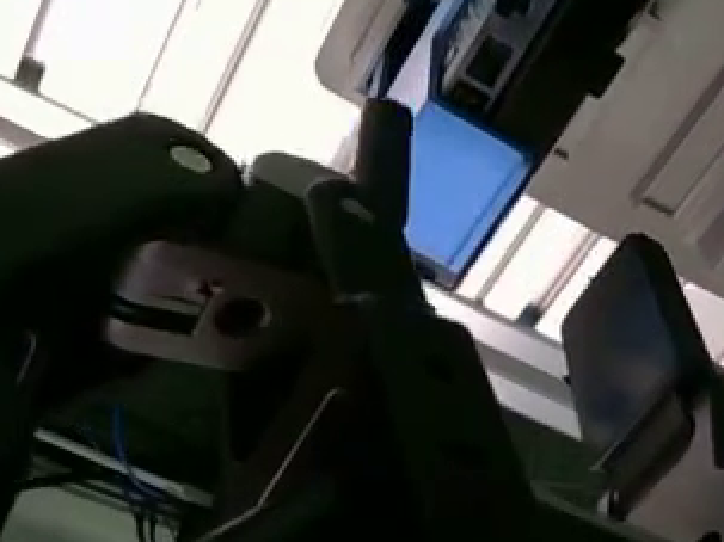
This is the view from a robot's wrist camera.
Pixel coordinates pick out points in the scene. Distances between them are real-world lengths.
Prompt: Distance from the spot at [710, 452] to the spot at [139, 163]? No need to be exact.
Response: 0.07 metres

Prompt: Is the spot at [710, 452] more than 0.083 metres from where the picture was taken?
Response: Yes.

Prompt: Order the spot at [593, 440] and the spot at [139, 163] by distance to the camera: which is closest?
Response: The spot at [139, 163] is the nearer one.

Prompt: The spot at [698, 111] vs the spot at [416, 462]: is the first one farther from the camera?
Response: Yes.

